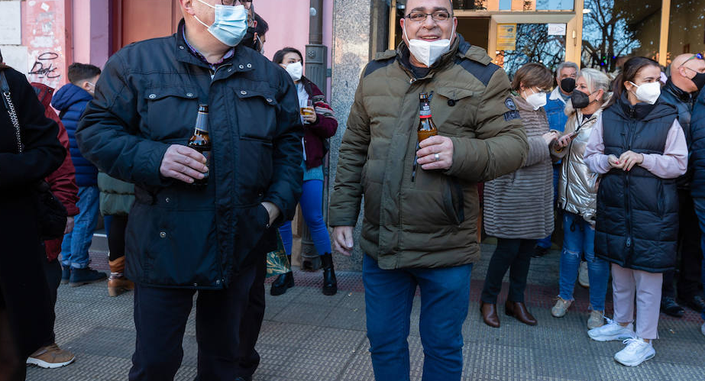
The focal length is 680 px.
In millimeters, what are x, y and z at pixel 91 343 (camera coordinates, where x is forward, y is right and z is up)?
(4684, -1801, -1061)

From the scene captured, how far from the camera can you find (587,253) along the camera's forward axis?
5320 millimetres

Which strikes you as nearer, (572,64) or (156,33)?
(572,64)

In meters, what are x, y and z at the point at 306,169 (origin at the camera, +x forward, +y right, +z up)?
(5.58, -0.37, 0.17)

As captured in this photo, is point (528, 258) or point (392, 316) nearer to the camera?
point (392, 316)

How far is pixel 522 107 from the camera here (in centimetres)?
504

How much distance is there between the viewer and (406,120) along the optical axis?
2.90 metres

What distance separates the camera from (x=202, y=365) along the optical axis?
9.12 ft

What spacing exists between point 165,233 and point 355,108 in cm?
111

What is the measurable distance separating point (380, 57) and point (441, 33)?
0.31m

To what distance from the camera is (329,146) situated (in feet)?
21.2

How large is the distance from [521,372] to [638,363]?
0.85 m

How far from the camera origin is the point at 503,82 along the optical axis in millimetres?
2935

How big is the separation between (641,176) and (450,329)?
219 cm

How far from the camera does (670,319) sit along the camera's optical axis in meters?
5.44

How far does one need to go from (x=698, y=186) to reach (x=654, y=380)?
1.82m

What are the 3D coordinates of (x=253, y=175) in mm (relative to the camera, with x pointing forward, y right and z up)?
(2647, -382, 56)

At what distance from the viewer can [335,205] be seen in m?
3.14

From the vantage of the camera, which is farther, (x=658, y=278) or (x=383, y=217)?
(x=658, y=278)

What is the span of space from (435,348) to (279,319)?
2447 millimetres

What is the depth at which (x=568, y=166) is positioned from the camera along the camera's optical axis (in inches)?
211

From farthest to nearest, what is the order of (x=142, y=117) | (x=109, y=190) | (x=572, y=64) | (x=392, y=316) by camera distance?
(x=572, y=64)
(x=109, y=190)
(x=392, y=316)
(x=142, y=117)

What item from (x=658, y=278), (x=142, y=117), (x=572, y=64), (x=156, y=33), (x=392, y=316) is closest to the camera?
(x=142, y=117)
